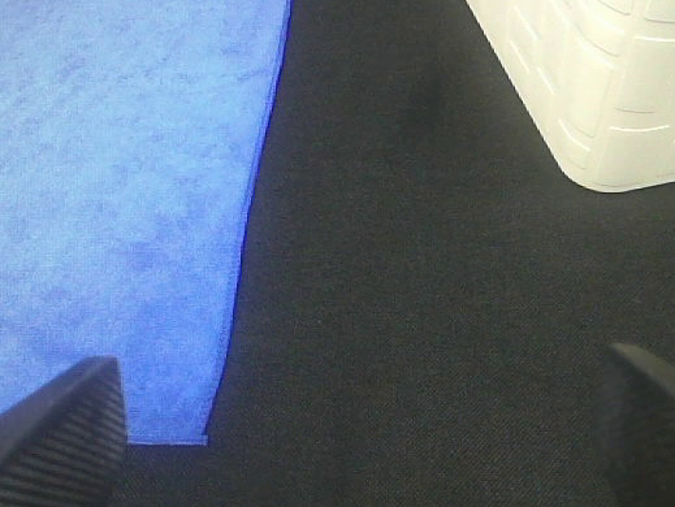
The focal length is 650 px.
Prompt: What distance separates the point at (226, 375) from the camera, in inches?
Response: about 15.1in

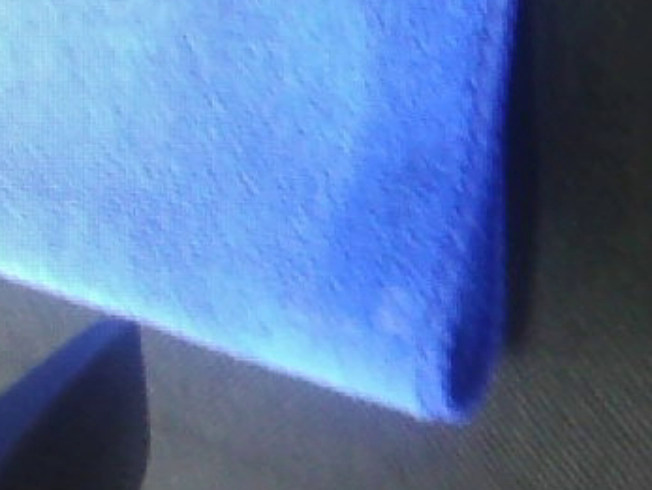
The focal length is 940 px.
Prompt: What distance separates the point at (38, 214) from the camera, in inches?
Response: about 7.8in

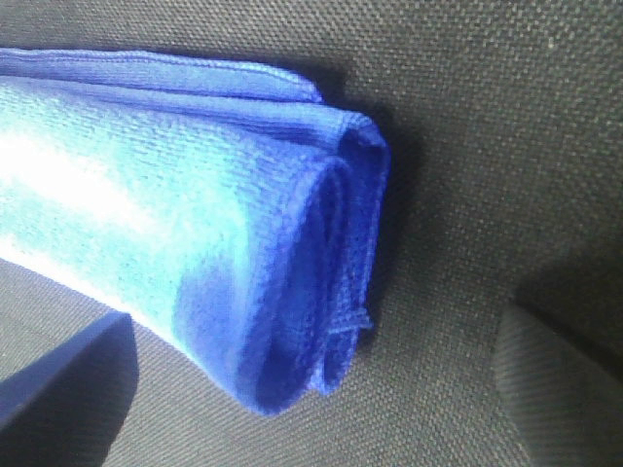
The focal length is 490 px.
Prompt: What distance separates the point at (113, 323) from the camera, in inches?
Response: about 4.2in

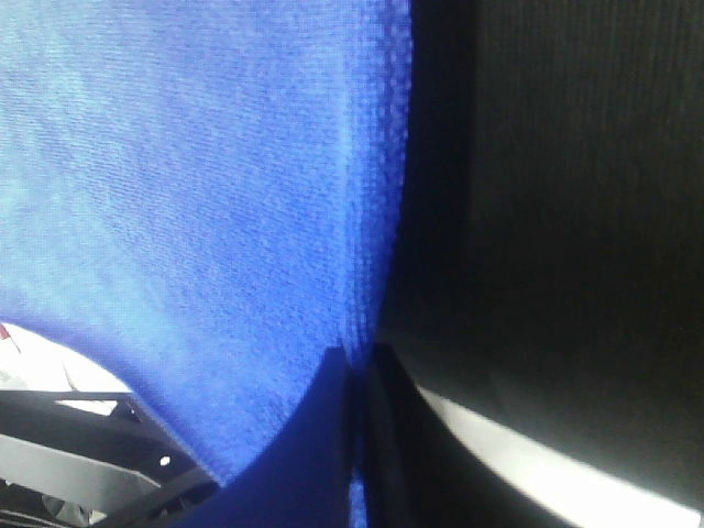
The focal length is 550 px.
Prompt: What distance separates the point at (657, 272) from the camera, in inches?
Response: about 4.0in

